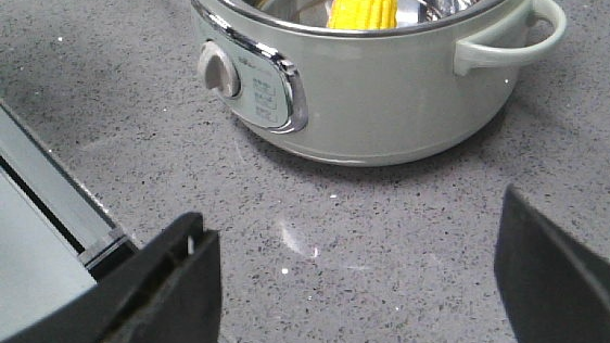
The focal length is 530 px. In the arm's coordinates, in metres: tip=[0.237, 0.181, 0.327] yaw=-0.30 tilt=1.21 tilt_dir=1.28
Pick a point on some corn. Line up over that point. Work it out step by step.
Corn: pixel (365, 2)
Where the gripper would land: below the image
Error right in the image ≈ 0.008 m
Error up in the image ≈ 0.274 m
Image right, in the arm's axes = (cos(yaw), sin(yaw)) = (cos(-0.30), sin(-0.30)) = (0.955, -0.296)
Image up, in the arm's axes = (-sin(yaw), cos(yaw)) = (0.296, 0.955)
Move = error right × image right + error up × image up = 0.008 × (0.955, -0.296) + 0.274 × (0.296, 0.955) = (0.089, 0.259) m
New position = tip + move = (0.237, 0.181) + (0.089, 0.259) = (0.326, 0.440) m
Length of the move = √(0.089² + 0.259²) = 0.274 m
Lined up before the move (within 0.02 m)? 0.274 ≥ 0.02, so no
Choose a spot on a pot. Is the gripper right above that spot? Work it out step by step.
Pot: pixel (389, 97)
Where the gripper would land: below the image
Error right in the image ≈ 0.019 m
Error up in the image ≈ 0.178 m
Image right, in the arm's axes = (cos(yaw), sin(yaw)) = (cos(-0.30), sin(-0.30)) = (0.955, -0.296)
Image up, in the arm's axes = (-sin(yaw), cos(yaw)) = (0.296, 0.955)
Move = error right × image right + error up × image up = 0.019 × (0.955, -0.296) + 0.178 × (0.296, 0.955) = (0.071, 0.164) m
New position = tip + move = (0.237, 0.181) + (0.071, 0.164) = (0.308, 0.345) m
Length of the move = √(0.071² + 0.164²) = 0.179 m
Lined up (within 0.02 m)? 0.179 ≥ 0.02, so no
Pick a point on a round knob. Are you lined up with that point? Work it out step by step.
Round knob: pixel (215, 70)
Where the gripper would land: below the image
Error right in the image ≈ -0.092 m
Error up in the image ≈ 0.210 m
Image right, in the arm's axes = (cos(yaw), sin(yaw)) = (cos(-0.30), sin(-0.30)) = (0.955, -0.296)
Image up, in the arm's axes = (-sin(yaw), cos(yaw)) = (0.296, 0.955)
Move = error right × image right + error up × image up = -0.092 × (0.955, -0.296) + 0.210 × (0.296, 0.955) = (-0.026, 0.228) m
New position = tip + move = (0.237, 0.181) + (-0.026, 0.228) = (0.211, 0.409) m
Length of the move = √((-0.026)² + 0.228²) = 0.229 m
Lined up (within 0.02 m)? 0.229 ≥ 0.02, so no
